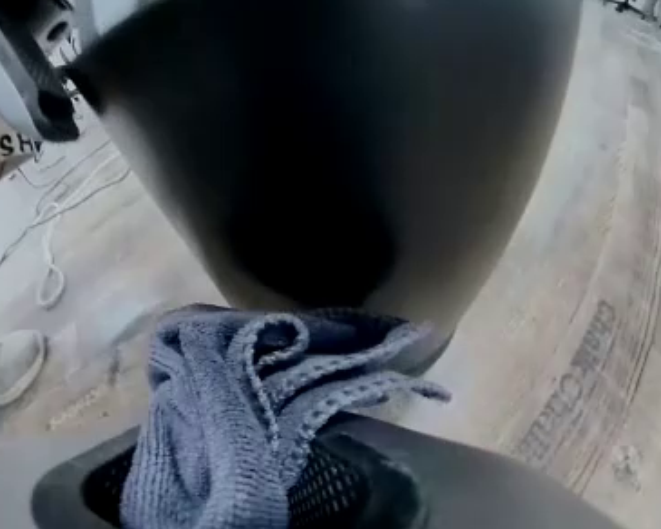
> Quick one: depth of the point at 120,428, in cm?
Maybe 20.2 centimetres.
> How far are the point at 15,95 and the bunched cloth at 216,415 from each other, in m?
Looks like 0.125 metres.
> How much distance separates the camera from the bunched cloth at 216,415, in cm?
It's 6.3 centimetres away.
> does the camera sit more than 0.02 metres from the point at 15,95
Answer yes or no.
Yes.
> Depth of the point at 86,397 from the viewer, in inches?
8.6 inches, roughly.
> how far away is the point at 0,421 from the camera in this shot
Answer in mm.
The depth is 177 millimetres.
